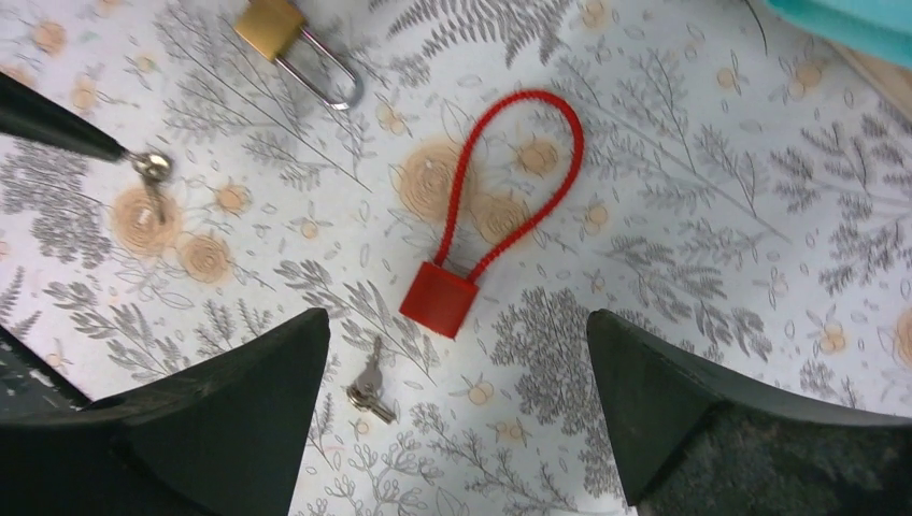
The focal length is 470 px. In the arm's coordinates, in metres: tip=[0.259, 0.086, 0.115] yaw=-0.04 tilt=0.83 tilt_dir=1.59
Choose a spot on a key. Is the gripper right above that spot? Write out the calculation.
Key: pixel (362, 398)
Spot straight below the gripper: (471, 290)
Gap right in the image ≈ -0.064 m
Gap up in the image ≈ -0.063 m
Image right, in the arm's axes = (cos(yaw), sin(yaw)) = (cos(-0.04), sin(-0.04)) = (0.999, -0.040)
Image up, in the arm's axes = (-sin(yaw), cos(yaw)) = (0.040, 0.999)
Move = gap right × image right + gap up × image up = -0.064 × (0.999, -0.040) + (-0.063) × (0.040, 0.999) = (-0.066, -0.060) m
Goal = tip + move = (0.259, 0.086) + (-0.066, -0.060) = (0.193, 0.026) m
Length of the move = √((-0.066)² + (-0.060)²) = 0.089 m
Lined up (within 0.02 m)? 0.089 ≥ 0.02, so no
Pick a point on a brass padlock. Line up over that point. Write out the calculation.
Brass padlock: pixel (270, 26)
Spot straight below the gripper: (471, 290)
Gap right in the image ≈ -0.105 m
Gap up in the image ≈ 0.139 m
Image right, in the arm's axes = (cos(yaw), sin(yaw)) = (cos(-0.04), sin(-0.04)) = (0.999, -0.040)
Image up, in the arm's axes = (-sin(yaw), cos(yaw)) = (0.040, 0.999)
Move = gap right × image right + gap up × image up = -0.105 × (0.999, -0.040) + 0.139 × (0.040, 0.999) = (-0.099, 0.143) m
Goal = tip + move = (0.259, 0.086) + (-0.099, 0.143) = (0.160, 0.229) m
Length of the move = √((-0.099)² + 0.143²) = 0.174 m
Lined up to begin with (within 0.02 m)? 0.174 ≥ 0.02, so no
